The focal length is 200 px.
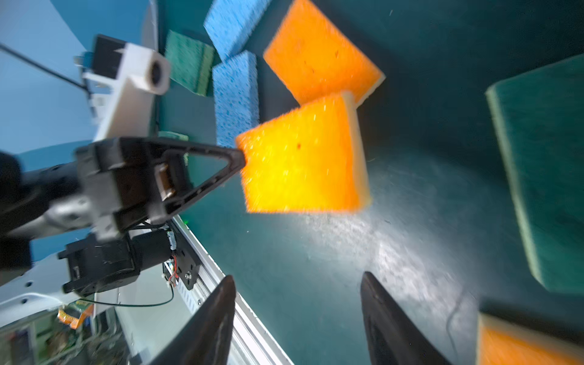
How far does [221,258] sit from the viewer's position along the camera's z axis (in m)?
0.341

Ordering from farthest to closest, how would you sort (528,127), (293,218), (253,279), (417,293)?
(253,279)
(293,218)
(417,293)
(528,127)

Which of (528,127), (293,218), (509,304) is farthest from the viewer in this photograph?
(293,218)

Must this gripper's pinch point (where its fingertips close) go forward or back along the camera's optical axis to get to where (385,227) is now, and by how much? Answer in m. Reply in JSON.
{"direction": "forward", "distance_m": 0.091}

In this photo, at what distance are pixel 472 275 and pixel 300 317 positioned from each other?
18.4 cm

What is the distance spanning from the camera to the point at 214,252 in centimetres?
35.2

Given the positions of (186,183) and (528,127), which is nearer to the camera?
(528,127)

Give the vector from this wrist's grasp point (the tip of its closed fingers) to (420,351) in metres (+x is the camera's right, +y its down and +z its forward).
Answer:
(0.035, -0.003, -0.038)

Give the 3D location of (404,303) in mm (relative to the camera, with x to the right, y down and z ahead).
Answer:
(99, 108, 179)

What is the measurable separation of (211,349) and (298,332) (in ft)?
0.724

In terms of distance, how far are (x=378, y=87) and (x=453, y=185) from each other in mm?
96

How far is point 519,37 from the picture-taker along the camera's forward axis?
13.1cm

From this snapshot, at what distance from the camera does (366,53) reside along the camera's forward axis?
18.8cm

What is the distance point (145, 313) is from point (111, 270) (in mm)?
353

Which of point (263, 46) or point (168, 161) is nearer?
point (168, 161)

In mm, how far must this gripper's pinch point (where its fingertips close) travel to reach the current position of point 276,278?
192

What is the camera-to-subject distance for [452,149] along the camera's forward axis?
0.155m

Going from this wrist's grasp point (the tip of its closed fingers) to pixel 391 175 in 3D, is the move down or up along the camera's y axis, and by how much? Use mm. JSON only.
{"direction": "up", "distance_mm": 47}

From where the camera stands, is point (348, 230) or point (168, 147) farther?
point (348, 230)

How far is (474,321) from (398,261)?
5.8 cm

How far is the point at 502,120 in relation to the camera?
126 mm

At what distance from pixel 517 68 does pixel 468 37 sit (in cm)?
3.6

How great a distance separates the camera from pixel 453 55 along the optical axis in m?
0.151

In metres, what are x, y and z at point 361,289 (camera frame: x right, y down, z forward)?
(0.033, 0.053, 0.098)

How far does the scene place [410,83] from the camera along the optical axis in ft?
0.552

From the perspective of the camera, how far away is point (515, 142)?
122mm

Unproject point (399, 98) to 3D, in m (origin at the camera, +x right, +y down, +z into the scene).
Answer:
(0.091, -0.058, 0.174)
